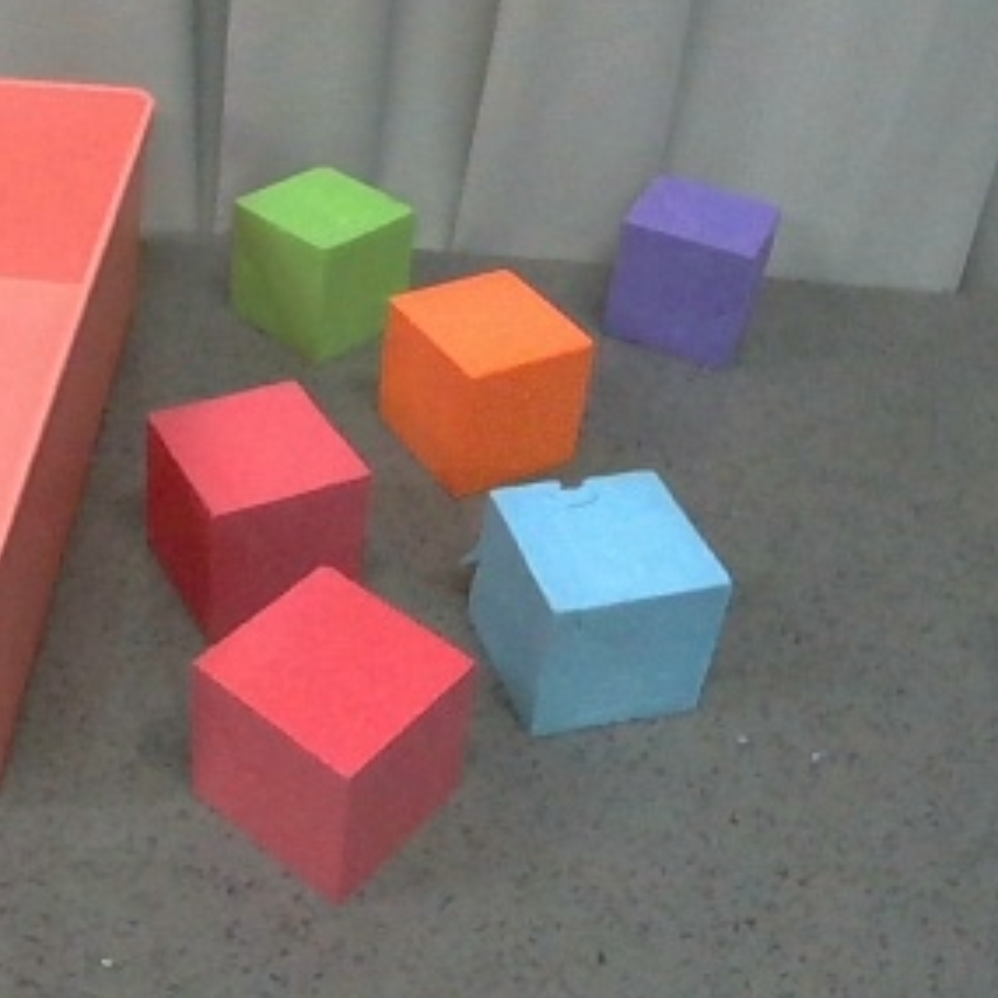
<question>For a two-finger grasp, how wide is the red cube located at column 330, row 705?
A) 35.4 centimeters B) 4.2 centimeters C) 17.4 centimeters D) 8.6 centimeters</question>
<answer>D)</answer>
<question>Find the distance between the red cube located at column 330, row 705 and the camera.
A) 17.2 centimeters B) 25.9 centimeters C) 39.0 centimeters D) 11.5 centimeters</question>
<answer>C)</answer>
